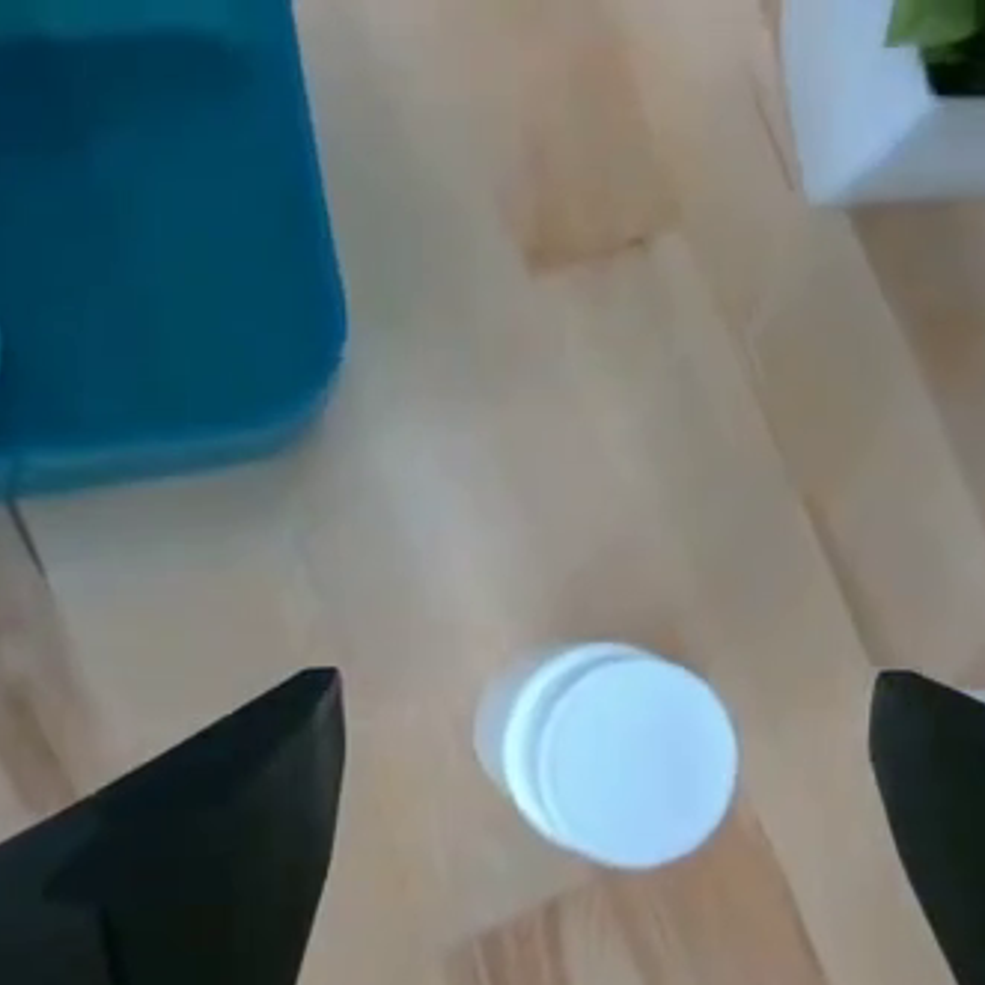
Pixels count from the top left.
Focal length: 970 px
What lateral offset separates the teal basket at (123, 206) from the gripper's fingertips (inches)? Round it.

left 4 in

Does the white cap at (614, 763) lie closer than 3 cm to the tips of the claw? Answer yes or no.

no

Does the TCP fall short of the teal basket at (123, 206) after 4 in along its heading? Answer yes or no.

yes

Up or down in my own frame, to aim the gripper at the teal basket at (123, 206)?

up

